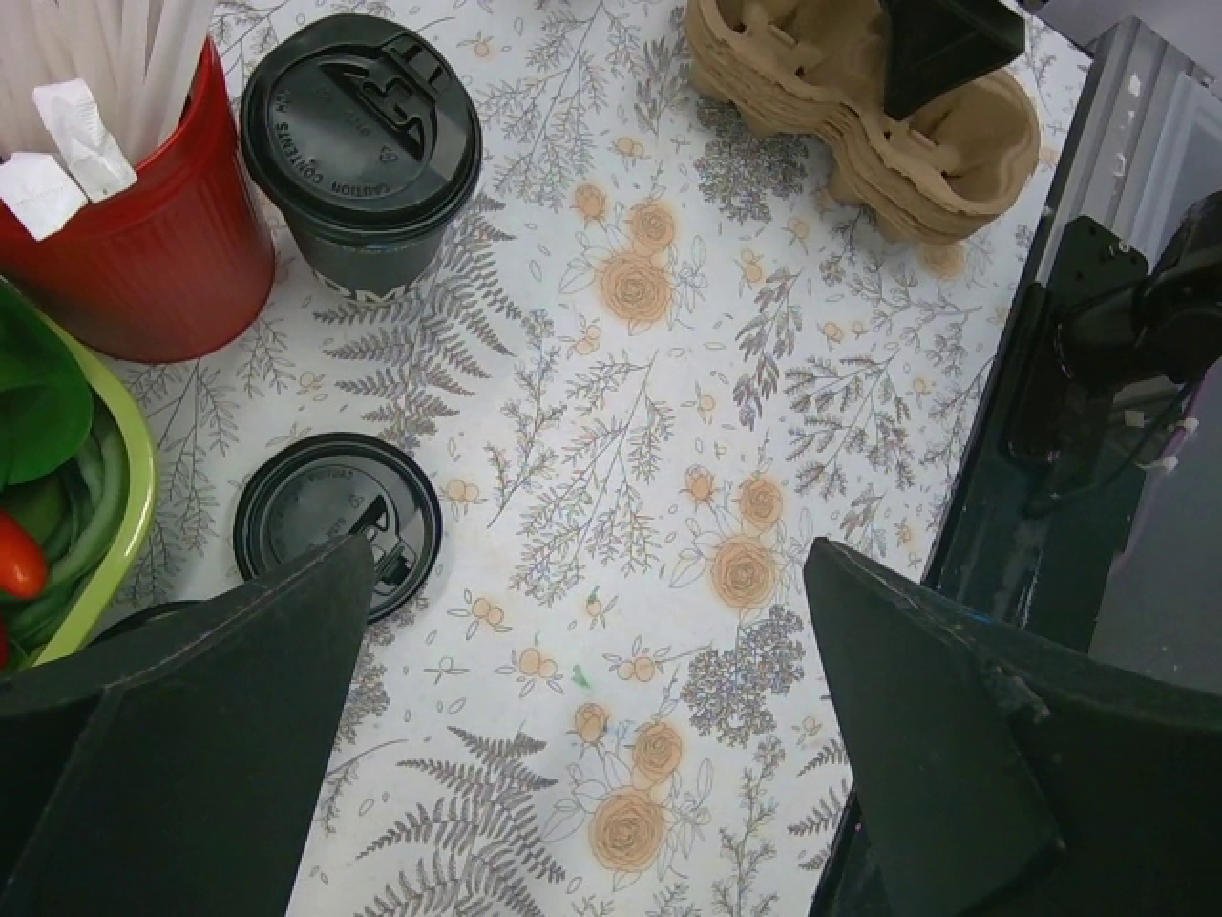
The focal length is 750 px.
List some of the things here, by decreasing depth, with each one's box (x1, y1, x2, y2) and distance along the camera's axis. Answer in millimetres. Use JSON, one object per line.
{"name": "black coffee cup lid", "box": [233, 434, 441, 623], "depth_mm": 360}
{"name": "green bean", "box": [63, 464, 94, 552], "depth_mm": 302}
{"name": "green bean", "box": [76, 436, 105, 508], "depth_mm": 289}
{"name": "green bean", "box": [48, 415, 126, 588], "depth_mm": 280}
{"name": "black disposable coffee cup", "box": [241, 15, 483, 304], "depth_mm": 278}
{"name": "red plastic cup", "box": [0, 42, 275, 363], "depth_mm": 274}
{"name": "green bowl", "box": [27, 317, 158, 665], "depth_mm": 262}
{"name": "white paper-wrapped straw", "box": [115, 0, 149, 164], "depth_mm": 204}
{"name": "white paper-wrapped straw", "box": [31, 0, 74, 82], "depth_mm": 200}
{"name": "white paper-wrapped straw", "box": [137, 0, 214, 151], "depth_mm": 197}

